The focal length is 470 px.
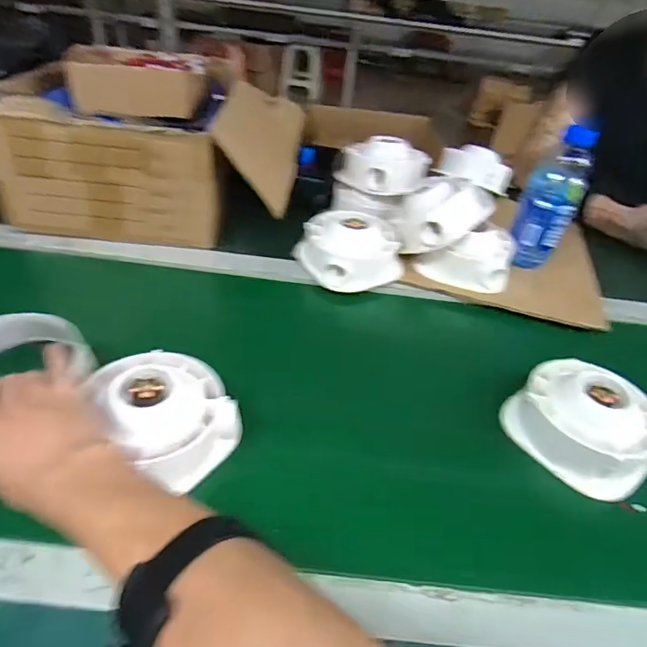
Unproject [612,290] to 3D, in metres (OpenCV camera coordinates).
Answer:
(0.553, -0.064, 0.908)

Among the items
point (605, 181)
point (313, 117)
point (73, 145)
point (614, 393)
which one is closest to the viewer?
point (614, 393)

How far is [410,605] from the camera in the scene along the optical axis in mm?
358

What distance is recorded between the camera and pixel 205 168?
630 millimetres

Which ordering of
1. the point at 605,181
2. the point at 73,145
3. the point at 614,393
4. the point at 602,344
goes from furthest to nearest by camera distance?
the point at 605,181
the point at 602,344
the point at 73,145
the point at 614,393

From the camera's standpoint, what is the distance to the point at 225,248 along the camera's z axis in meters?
0.718

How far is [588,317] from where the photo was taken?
2.183 ft

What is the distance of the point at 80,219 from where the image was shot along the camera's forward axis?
26.21 inches

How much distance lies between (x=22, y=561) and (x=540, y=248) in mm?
740

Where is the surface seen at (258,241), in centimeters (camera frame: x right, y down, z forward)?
(-10.3, -12.9, 74.2)

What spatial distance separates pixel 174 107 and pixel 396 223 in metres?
0.390

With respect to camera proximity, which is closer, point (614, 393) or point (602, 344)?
point (614, 393)

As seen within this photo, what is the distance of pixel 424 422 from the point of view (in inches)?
29.36

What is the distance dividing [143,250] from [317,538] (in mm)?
510

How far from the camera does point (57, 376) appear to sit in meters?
0.387

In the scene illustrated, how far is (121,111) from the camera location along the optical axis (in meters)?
0.731

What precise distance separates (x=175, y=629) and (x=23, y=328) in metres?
0.360

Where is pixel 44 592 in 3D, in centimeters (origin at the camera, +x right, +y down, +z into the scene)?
(-20.0, 19.4, 34.0)

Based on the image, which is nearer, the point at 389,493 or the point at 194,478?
the point at 194,478

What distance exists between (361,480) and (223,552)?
57.0cm

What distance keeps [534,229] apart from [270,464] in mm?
552

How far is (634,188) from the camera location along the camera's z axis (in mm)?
1313

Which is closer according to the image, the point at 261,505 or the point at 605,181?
the point at 261,505
